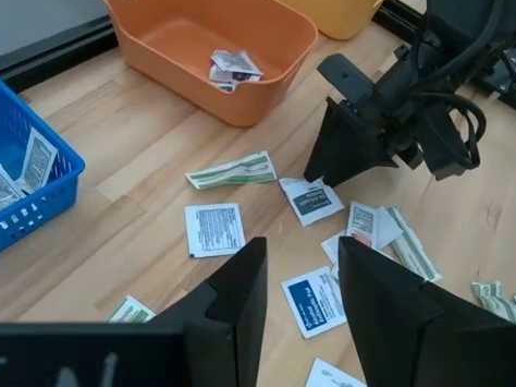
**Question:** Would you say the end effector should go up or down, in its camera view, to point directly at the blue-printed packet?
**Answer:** Head down to aim at the blue-printed packet.

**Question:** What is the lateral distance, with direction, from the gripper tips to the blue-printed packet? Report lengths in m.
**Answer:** For the blue-printed packet: 0.027 meters right.

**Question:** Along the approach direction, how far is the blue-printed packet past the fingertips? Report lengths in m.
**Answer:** About 0.157 meters, forward only.

